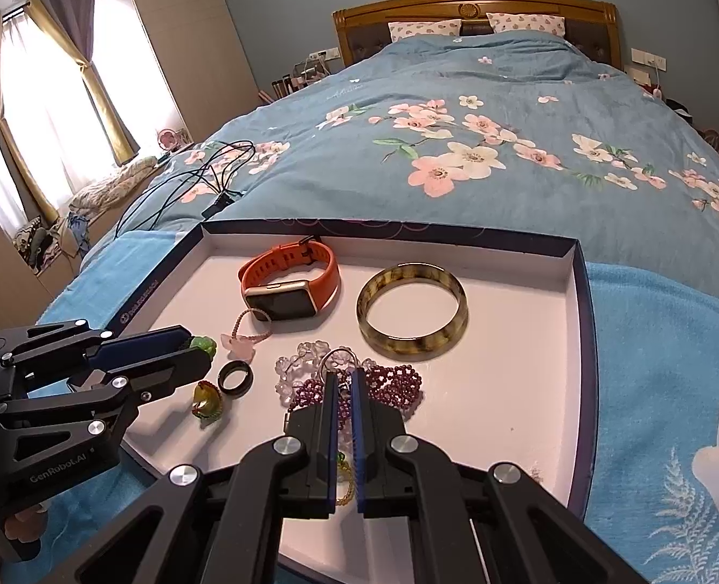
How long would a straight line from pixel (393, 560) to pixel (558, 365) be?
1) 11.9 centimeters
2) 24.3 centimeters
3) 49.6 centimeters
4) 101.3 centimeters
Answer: 1)
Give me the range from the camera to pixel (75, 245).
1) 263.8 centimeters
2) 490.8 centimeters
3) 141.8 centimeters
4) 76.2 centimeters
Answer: 3)
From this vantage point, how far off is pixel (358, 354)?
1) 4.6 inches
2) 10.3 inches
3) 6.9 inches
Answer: 3)
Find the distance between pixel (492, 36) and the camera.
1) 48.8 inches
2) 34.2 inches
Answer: 1)
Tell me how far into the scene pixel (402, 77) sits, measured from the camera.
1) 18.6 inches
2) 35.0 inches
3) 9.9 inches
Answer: 2)
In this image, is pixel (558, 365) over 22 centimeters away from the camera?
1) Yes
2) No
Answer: 2)
